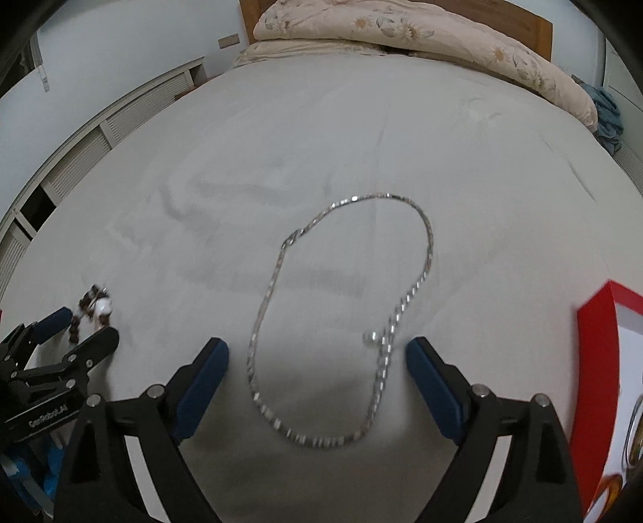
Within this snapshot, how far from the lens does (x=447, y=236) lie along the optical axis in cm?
14.6

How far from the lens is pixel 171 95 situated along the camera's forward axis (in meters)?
1.11

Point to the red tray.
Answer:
[595,361]

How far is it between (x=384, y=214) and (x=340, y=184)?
0.05 m

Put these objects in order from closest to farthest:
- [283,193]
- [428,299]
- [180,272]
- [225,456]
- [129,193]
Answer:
[225,456] → [428,299] → [180,272] → [283,193] → [129,193]

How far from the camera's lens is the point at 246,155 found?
234 mm

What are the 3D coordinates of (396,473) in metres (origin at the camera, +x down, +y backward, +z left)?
(0.089, -0.077, -0.035)

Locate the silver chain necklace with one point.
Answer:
[341, 318]

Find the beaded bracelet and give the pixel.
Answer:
[95, 307]

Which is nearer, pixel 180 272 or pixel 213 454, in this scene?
pixel 213 454

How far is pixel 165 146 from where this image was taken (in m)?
0.32

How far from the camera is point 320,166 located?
0.668 ft

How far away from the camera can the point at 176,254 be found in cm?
16.5

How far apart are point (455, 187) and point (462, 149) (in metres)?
0.08

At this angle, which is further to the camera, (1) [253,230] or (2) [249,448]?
(1) [253,230]

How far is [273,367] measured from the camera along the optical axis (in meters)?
0.11

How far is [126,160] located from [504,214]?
1.951 feet

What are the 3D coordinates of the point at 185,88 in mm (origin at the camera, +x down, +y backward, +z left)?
(-1279, -1195, 936)

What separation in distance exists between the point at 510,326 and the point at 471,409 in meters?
0.07

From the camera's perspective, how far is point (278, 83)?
450 millimetres
